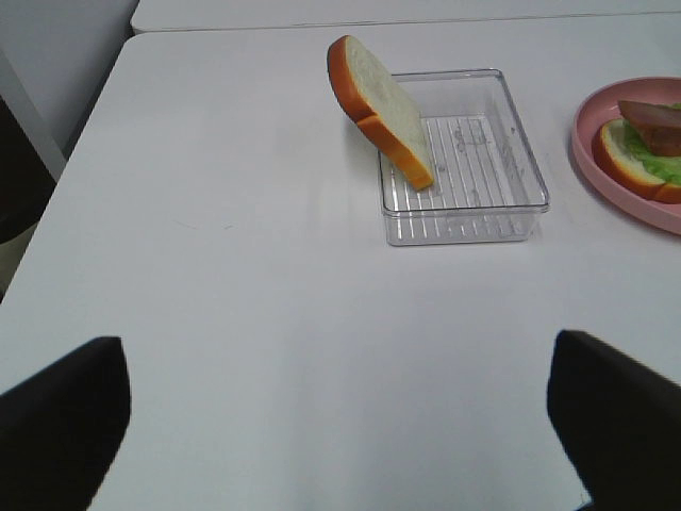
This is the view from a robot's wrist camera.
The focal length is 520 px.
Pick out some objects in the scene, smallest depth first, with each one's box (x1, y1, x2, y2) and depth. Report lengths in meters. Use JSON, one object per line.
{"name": "bread slice", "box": [328, 35, 434, 189], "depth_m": 0.432}
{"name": "brown meat slice", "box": [618, 100, 681, 156], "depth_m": 0.458}
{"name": "green lettuce", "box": [624, 122, 681, 185], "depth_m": 0.461}
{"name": "bread slice", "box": [593, 118, 681, 203], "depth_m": 0.484}
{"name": "clear plastic basket", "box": [379, 69, 549, 246], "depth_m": 0.497}
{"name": "pink plate", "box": [571, 77, 681, 234], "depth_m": 0.542}

